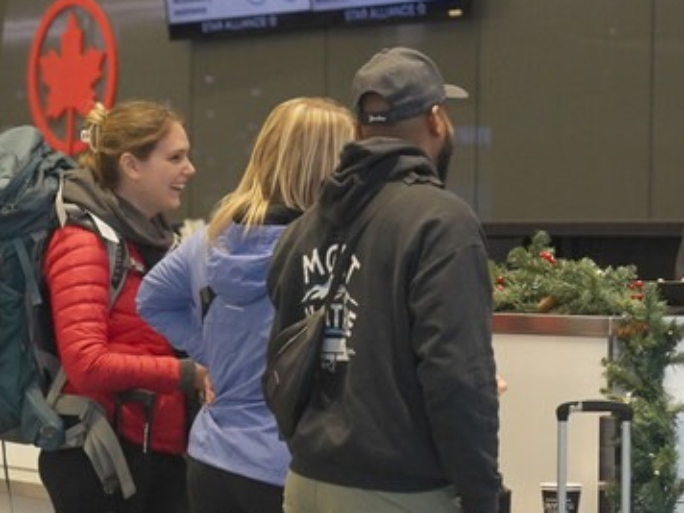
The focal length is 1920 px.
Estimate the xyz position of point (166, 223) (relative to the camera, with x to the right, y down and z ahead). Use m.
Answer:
(-0.37, -0.07, 4.13)

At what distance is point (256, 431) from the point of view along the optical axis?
10.8 ft

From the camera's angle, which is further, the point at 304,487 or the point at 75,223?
the point at 75,223

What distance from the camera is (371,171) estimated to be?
2795 millimetres

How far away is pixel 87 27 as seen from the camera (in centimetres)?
894

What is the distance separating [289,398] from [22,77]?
6721 mm

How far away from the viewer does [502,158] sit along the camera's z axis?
726 centimetres

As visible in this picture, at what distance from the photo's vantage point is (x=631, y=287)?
11.6 feet

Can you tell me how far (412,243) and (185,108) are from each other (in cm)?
589

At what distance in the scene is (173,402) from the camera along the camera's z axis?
3.92 meters

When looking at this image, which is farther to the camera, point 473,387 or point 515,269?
point 515,269

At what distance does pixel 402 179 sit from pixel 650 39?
163 inches

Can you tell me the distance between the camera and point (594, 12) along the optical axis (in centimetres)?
693

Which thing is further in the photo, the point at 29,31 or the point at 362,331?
the point at 29,31

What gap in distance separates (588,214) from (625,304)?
3.61 metres

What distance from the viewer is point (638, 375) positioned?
11.0 ft

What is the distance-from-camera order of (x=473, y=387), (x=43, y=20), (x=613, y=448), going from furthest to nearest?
(x=43, y=20), (x=613, y=448), (x=473, y=387)

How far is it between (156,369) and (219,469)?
50cm

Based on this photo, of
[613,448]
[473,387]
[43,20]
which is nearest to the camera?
[473,387]

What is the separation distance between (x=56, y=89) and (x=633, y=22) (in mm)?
3271

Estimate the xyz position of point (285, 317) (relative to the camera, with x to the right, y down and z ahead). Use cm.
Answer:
(-9, 9, 294)

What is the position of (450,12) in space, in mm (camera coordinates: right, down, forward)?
(410, -921, 7262)

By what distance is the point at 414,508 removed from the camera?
2.71 metres
